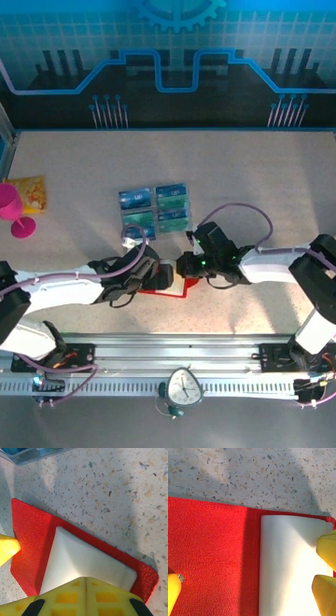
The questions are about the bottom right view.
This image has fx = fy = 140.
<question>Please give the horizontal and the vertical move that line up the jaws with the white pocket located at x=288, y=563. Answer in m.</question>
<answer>0.034 meters right / 0.003 meters up.</answer>
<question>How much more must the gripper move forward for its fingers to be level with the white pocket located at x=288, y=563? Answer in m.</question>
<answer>0.015 meters.</answer>
